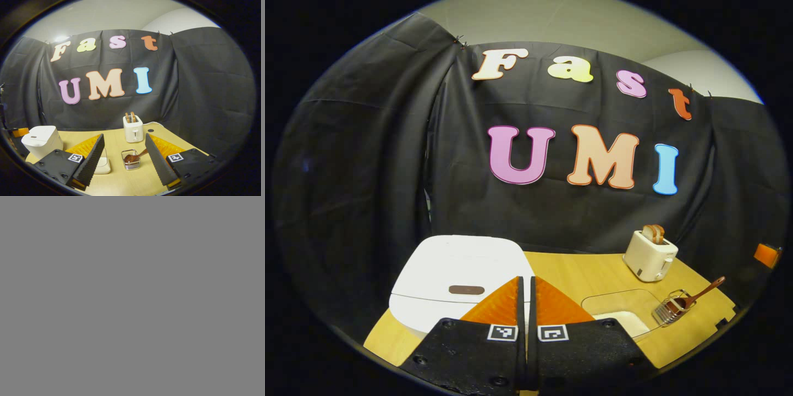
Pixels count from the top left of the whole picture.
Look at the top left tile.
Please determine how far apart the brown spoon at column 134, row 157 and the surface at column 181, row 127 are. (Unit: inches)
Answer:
~32.6 in.
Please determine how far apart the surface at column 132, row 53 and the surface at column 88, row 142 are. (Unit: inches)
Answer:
~40.8 in.
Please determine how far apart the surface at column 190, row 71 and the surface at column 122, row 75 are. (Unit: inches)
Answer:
~29.9 in.
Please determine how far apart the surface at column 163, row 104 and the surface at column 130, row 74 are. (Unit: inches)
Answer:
~20.1 in.
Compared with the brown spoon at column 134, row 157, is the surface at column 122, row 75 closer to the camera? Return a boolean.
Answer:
False
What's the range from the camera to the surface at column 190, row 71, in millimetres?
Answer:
~764 mm.
